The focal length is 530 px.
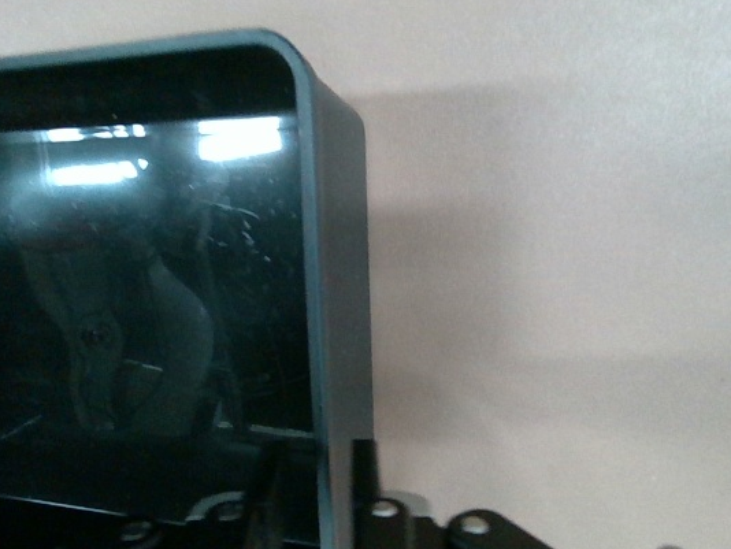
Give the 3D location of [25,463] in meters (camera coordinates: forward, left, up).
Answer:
(0.281, 0.185, -0.103)

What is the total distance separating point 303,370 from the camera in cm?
23.7

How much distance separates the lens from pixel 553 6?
198mm

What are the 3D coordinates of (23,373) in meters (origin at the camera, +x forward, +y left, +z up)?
(0.269, 0.178, -0.051)

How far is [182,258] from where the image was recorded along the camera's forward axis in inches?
9.29

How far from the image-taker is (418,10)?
20.8 cm

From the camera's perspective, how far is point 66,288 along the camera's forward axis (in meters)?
0.25

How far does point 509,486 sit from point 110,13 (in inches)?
11.05

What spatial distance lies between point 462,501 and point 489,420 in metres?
0.04

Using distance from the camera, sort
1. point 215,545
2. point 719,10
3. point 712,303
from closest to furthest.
point 215,545 < point 719,10 < point 712,303

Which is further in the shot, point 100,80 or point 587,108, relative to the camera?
point 587,108

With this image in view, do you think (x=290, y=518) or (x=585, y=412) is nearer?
(x=585, y=412)

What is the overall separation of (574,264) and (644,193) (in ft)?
0.12

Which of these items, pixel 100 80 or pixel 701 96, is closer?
pixel 100 80

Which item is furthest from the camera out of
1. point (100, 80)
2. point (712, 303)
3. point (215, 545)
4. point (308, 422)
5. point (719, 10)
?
point (308, 422)

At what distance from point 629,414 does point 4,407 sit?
12.13 inches

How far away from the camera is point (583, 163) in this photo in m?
0.21

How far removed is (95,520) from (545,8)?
315 millimetres

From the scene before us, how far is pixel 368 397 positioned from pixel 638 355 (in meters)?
0.11

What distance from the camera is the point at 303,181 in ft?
0.39

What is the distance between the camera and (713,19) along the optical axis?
0.19 m

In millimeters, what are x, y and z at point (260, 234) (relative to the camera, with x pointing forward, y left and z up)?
(226, 45, 17)

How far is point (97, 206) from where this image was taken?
9.40 inches
